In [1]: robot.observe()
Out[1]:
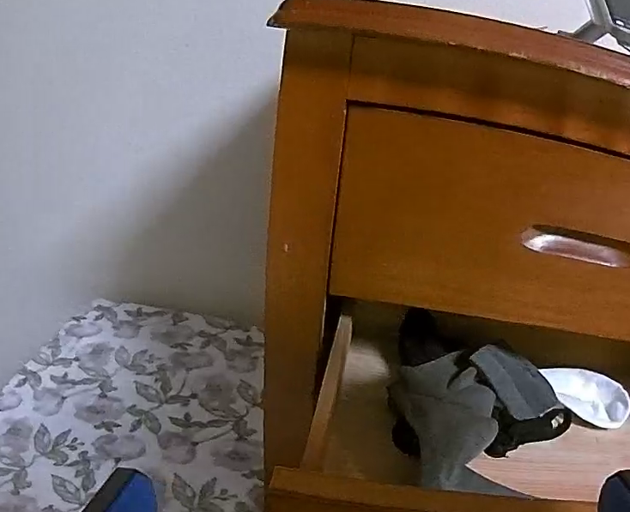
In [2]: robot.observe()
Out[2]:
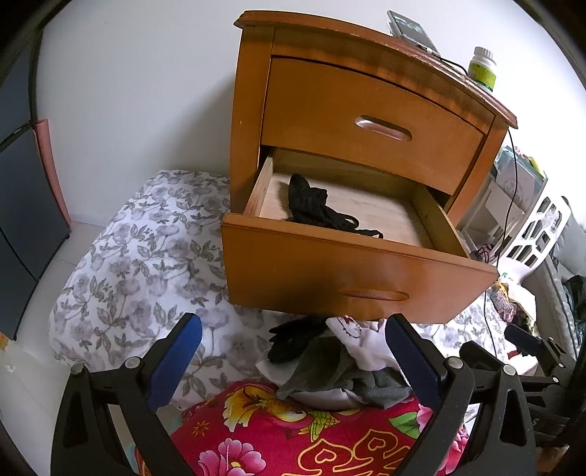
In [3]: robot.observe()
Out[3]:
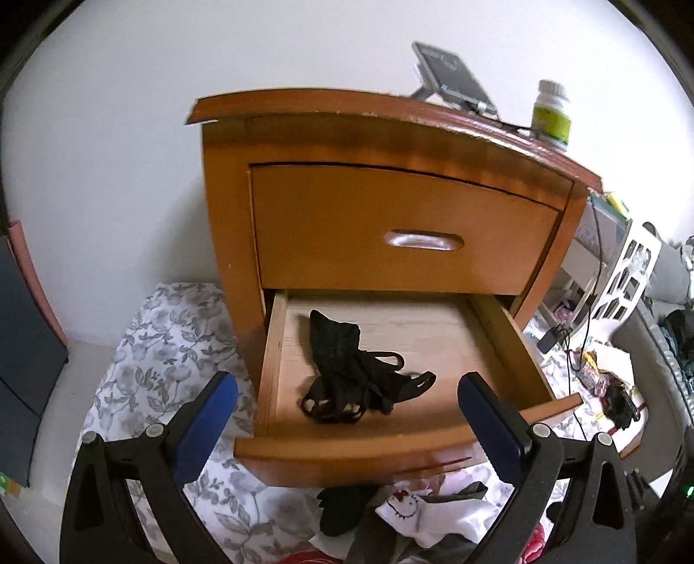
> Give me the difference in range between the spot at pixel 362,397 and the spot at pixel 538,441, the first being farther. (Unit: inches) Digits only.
9.3
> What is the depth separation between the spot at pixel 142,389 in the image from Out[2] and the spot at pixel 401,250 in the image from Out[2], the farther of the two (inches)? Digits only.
6.2
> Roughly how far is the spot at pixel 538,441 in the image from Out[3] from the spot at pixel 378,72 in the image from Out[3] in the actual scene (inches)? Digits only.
25.3
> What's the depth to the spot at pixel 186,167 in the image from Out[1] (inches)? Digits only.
31.9
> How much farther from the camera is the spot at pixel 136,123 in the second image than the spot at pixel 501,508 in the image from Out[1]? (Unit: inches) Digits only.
15.0
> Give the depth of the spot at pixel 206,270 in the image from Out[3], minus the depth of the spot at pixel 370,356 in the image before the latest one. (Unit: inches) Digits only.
19.4
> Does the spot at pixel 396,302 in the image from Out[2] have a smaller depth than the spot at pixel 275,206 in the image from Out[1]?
Yep.
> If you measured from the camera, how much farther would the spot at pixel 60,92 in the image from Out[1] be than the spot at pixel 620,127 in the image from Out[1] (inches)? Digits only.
19.0
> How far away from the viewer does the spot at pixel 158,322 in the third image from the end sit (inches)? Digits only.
33.3
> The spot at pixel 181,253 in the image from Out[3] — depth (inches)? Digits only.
26.3
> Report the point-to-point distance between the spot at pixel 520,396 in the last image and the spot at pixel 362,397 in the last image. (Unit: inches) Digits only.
9.4
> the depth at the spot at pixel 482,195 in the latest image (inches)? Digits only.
9.7
